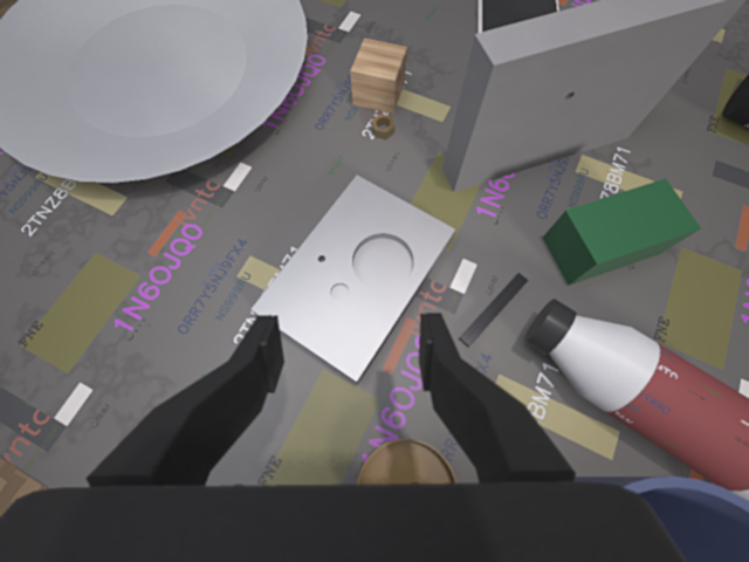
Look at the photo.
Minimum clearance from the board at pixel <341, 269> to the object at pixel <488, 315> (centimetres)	3.7
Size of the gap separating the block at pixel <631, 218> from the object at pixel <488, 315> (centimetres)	2.5
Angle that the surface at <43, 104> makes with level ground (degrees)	19
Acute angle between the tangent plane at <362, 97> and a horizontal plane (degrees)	90
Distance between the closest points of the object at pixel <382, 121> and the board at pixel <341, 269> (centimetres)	4.6
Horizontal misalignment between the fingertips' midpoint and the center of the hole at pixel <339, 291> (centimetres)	4.9
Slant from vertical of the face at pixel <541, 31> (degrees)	90
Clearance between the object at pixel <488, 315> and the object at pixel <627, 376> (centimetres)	1.8
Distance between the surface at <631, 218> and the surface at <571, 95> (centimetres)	8.1
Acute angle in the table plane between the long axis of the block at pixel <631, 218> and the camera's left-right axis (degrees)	19
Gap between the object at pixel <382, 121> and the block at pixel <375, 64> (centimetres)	0.9
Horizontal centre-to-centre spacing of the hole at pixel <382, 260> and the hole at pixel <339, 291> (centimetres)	3.4
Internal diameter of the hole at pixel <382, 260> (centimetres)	4.0
